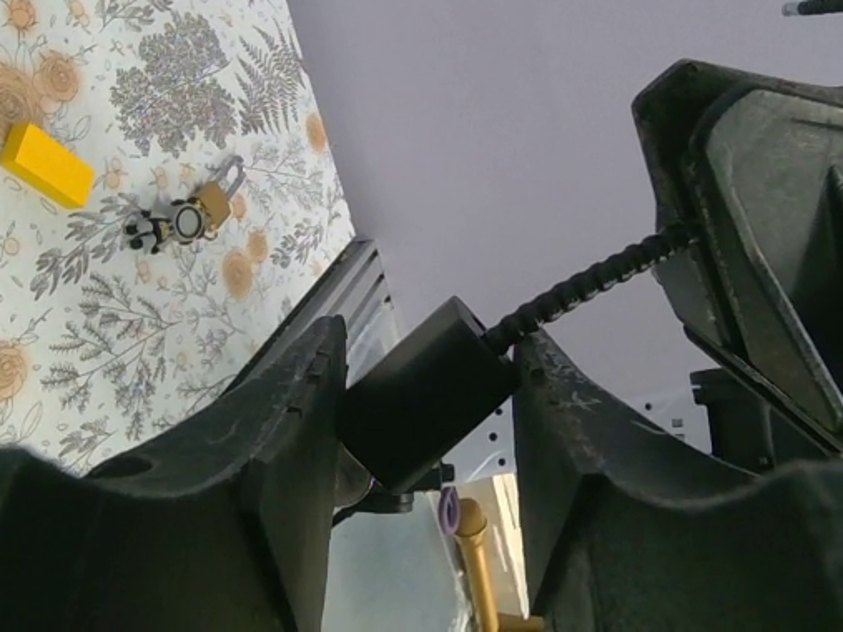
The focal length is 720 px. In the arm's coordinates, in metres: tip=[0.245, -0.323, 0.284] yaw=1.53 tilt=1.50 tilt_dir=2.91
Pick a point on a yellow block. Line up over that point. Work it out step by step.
Yellow block: pixel (37, 158)
Spot straight below the gripper: (425, 330)
Gap right in the picture ≈ 0.093 m (as if seen from straight overhead; perspective puts the point's pixel left of the landing spot)
Gap up in the picture ≈ 0.165 m
Picture right, in the arm's axes = (cos(yaw), sin(yaw)) = (cos(1.53), sin(1.53)) = (0.041, 0.999)
Picture up, in the arm's axes = (-sin(yaw), cos(yaw)) = (-0.999, 0.041)
Move = gap right × picture right + gap up × picture up = 0.093 × (0.041, 0.999) + 0.165 × (-0.999, 0.041) = (-0.161, 0.100) m
Target = tip + move = (0.245, -0.323) + (-0.161, 0.100) = (0.084, -0.223) m
Length of the move = √((-0.161)² + 0.100²) = 0.190 m
Lined up before moving (within 0.02 m)? 0.190 ≥ 0.02, so no
